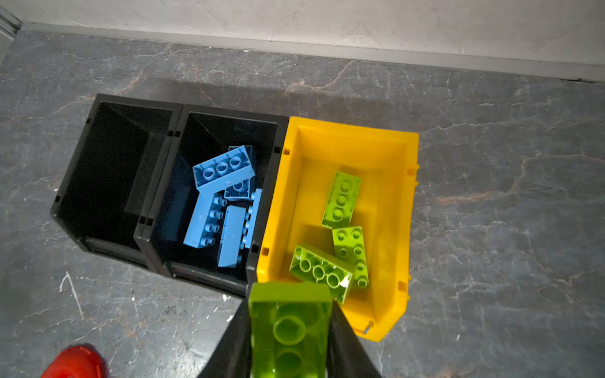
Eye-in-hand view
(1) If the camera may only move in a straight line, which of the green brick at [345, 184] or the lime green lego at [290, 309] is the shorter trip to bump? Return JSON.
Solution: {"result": "the lime green lego"}
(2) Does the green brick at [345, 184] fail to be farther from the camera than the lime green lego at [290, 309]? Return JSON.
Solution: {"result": "no"}
